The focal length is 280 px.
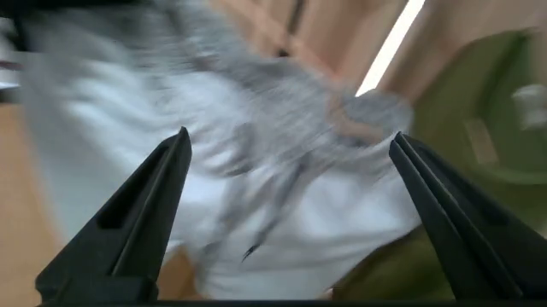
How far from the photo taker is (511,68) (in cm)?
35.0

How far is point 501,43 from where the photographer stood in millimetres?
383
